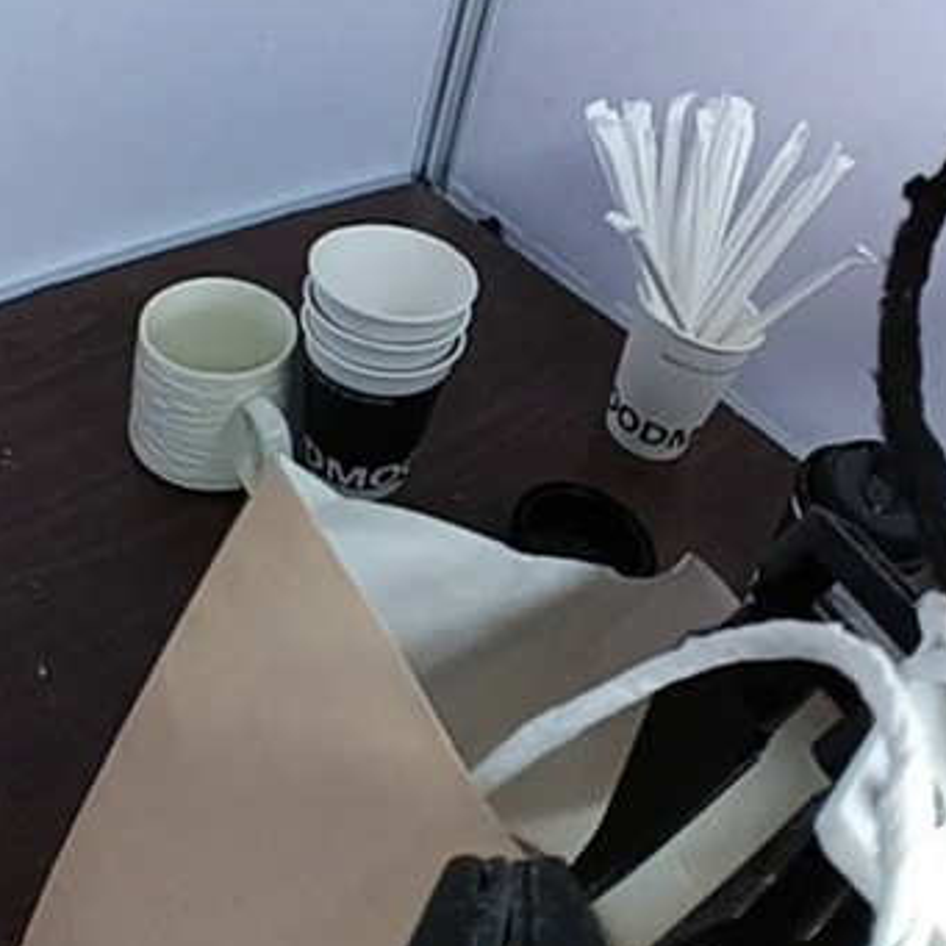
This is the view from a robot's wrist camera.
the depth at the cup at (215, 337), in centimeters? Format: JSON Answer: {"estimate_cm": 52.8}
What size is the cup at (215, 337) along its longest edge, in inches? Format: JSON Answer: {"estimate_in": 4.8}
